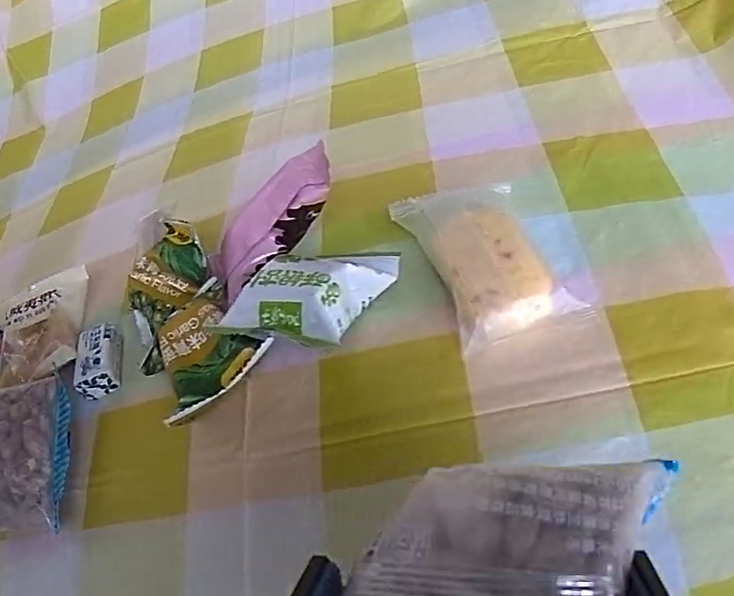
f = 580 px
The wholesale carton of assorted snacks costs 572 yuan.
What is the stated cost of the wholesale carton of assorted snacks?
The wholesale carton costs 572 yuan.
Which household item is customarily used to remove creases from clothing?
An iron
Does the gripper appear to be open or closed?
Open, around a clear packet
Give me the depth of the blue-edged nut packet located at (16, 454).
0.219 metres
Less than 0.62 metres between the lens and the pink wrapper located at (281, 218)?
Yes
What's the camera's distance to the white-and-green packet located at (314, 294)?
0.207 metres
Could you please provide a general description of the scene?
Several small packaged snacks are scattered across a checked cloth in olive, white and pastel tones. Some wrappers are colourful and printed, while others are clear. The dark tips of a gripper are visible at the bottom edge, near a clear packet.
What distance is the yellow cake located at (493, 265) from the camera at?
0.216 metres
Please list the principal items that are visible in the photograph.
Snack packets, checked cloth, gripper tips
